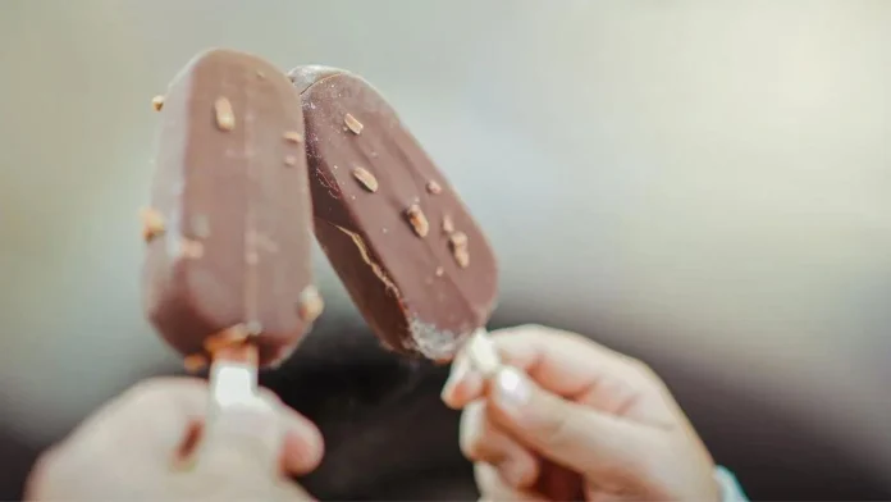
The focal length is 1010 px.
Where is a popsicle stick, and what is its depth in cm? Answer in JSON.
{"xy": [233, 378], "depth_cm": 30.1}
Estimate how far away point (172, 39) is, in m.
0.419
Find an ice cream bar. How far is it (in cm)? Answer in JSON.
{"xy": [231, 211], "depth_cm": 29.5}
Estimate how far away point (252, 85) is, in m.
0.318
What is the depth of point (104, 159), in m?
0.411
